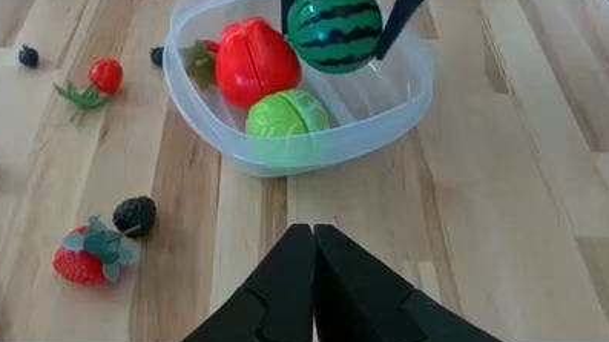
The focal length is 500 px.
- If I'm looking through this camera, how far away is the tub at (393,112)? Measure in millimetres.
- Somewhere near 316 mm.
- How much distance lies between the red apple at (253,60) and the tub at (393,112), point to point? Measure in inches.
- That's roughly 3.8 in.
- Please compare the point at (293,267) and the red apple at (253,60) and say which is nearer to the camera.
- the point at (293,267)
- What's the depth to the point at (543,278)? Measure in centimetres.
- I'd estimate 30.6 cm.
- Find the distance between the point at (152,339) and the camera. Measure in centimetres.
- Somewhere near 26.3 cm.
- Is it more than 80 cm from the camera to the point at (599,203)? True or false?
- false
